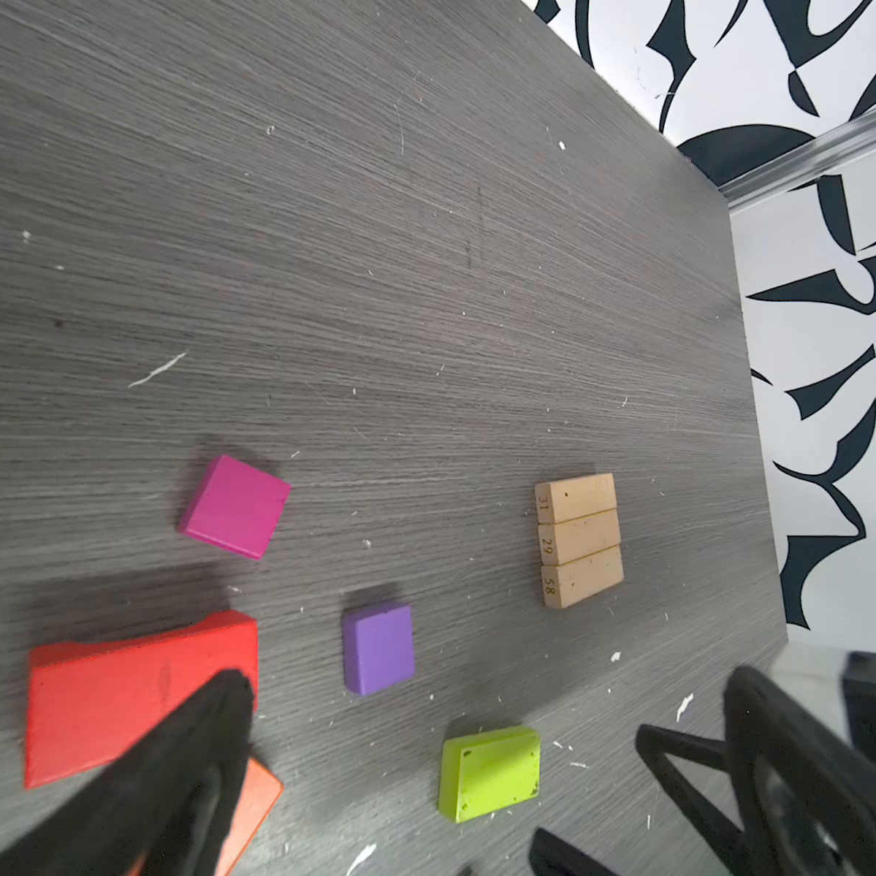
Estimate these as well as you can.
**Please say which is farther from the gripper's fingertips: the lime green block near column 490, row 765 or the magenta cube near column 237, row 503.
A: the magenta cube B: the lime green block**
B

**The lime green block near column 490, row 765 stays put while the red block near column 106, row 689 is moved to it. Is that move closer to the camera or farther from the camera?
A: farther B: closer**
A

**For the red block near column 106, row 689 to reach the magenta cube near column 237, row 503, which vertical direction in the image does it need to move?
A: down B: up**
B

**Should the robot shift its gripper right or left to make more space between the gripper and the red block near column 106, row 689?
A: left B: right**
B

